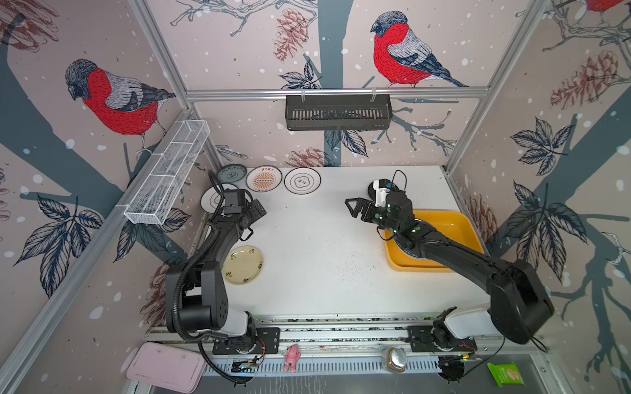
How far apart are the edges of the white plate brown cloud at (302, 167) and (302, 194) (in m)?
0.153
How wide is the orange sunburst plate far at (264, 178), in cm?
18.2
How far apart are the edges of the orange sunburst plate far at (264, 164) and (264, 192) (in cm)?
16.6
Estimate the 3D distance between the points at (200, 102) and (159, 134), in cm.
23.1
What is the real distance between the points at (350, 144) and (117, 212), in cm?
91.5
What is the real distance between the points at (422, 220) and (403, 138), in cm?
40.2
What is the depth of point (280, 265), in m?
0.907
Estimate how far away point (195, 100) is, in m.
0.971
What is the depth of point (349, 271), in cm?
89.3
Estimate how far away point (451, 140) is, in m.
1.143
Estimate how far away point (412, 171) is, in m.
1.225
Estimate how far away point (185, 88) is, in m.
0.921
